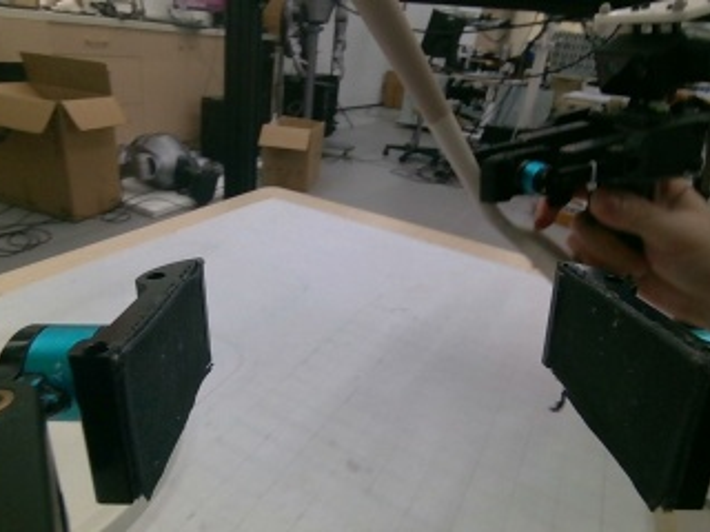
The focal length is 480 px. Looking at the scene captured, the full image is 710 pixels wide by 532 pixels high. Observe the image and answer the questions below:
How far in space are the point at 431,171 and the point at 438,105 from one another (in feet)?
11.320

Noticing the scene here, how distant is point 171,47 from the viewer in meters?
2.858

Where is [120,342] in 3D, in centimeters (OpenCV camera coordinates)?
(-3.3, 1.1, 6.6)

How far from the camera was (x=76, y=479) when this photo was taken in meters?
0.237

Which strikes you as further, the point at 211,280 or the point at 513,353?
the point at 211,280

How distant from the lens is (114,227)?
2.039m

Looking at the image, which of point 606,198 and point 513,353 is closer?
point 606,198

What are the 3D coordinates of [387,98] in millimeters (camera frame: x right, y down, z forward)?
(375, -1995, 5734)

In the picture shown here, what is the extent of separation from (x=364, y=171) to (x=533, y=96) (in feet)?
4.311

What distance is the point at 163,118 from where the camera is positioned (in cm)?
293.0

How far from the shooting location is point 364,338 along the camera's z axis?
413 mm

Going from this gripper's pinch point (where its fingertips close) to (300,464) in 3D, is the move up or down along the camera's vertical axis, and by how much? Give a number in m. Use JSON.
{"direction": "down", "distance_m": 0.111}

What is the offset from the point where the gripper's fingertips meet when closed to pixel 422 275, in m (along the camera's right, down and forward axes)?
(0.070, 0.005, 0.430)

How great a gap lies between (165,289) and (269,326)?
33.3 centimetres

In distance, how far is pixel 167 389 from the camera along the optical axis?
0.079 metres

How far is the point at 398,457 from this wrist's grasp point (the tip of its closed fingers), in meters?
0.216

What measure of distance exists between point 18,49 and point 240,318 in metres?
2.455

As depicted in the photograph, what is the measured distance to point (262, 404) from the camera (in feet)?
1.064

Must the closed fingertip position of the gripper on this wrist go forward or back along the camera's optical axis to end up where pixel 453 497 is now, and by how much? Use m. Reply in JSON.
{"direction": "forward", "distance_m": 0.163}

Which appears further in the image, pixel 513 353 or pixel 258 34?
pixel 258 34

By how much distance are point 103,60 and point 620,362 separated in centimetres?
299.4

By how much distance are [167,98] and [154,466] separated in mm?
3244

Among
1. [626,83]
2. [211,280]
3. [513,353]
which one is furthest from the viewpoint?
[211,280]

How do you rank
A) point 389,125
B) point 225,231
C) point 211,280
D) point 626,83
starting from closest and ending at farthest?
1. point 626,83
2. point 211,280
3. point 225,231
4. point 389,125

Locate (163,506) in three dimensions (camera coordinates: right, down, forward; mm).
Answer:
(-100, 126, 245)

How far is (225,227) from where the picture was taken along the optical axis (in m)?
0.610

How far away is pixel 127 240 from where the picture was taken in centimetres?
55.0
